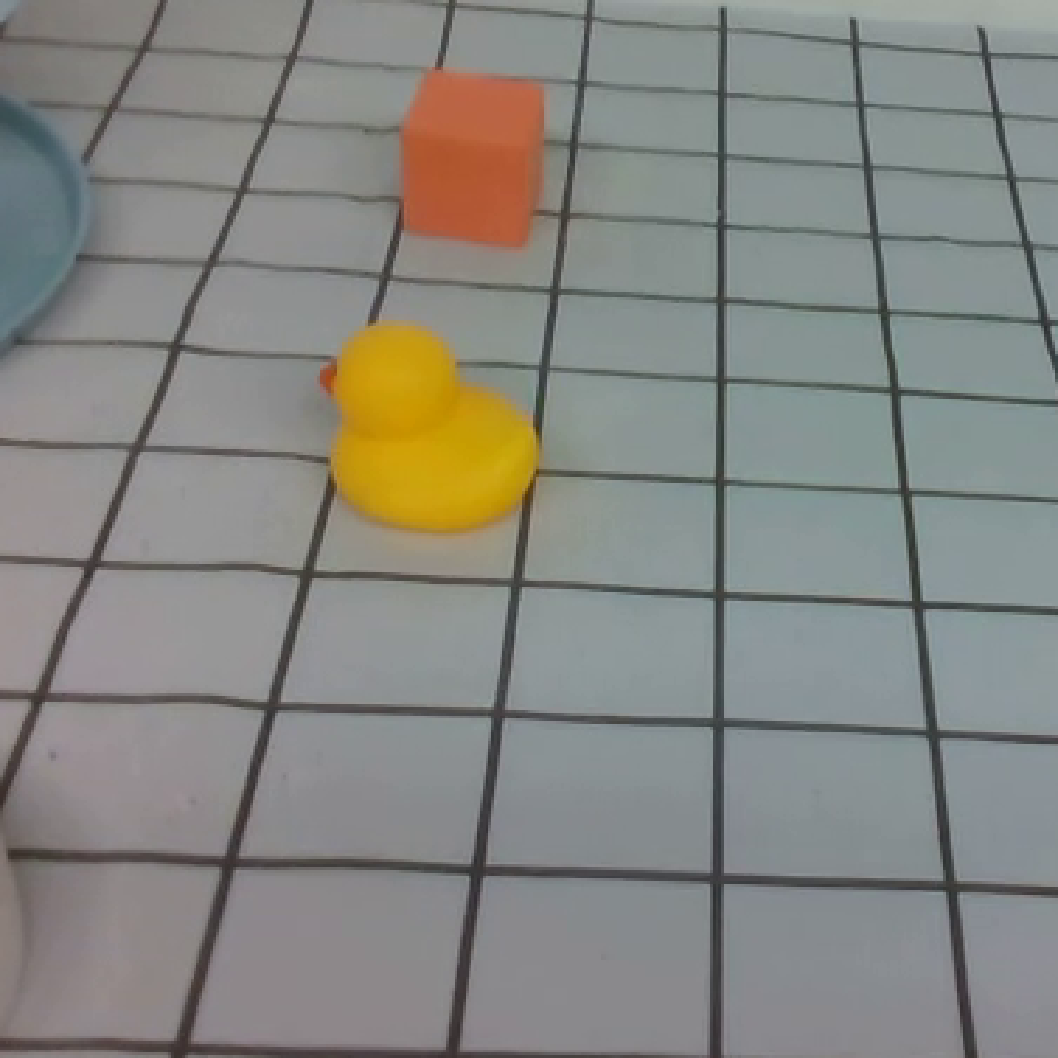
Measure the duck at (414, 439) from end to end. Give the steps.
Physical size: about 5.1 cm
Endpoints: (329, 362), (498, 514)
Size in pixels = sqrt((498 - 329)^2 + (514 - 362)^2) = 227 px
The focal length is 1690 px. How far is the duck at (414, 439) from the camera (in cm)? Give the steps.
Depth = focal length * physical size / size in pixels = 1690 * 5.1 / 227 = 38.0 cm
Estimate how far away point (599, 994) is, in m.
0.312
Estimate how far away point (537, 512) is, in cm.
40.1
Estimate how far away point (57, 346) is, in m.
0.427
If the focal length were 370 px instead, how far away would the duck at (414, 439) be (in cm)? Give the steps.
Depth = focal length * physical size / size in pixels = 370 * 5.1 / 227 = 8.3 cm
